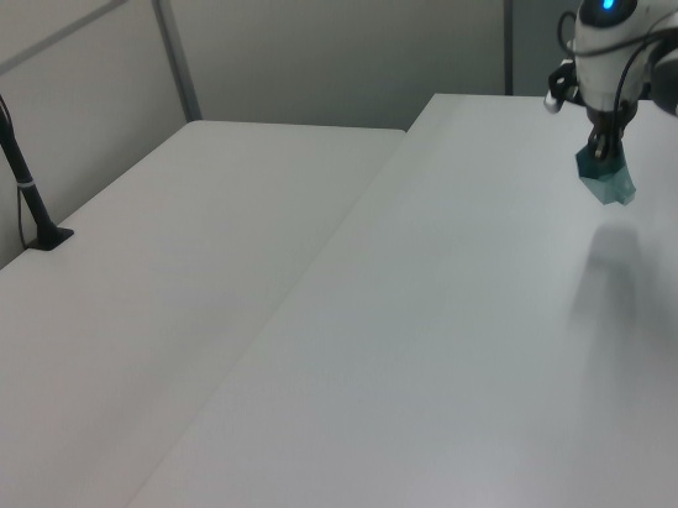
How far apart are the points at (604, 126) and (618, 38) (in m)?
0.206
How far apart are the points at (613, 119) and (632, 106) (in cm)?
3.2
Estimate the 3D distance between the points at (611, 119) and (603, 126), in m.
0.024
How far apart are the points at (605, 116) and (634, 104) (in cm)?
4.3
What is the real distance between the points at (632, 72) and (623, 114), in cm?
9.5
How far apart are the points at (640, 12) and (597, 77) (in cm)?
11.1
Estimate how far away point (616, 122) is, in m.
1.109
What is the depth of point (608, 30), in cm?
92.1
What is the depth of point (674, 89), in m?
0.912
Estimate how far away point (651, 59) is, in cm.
95.1
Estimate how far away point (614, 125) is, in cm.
111.5
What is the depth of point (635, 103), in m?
1.093
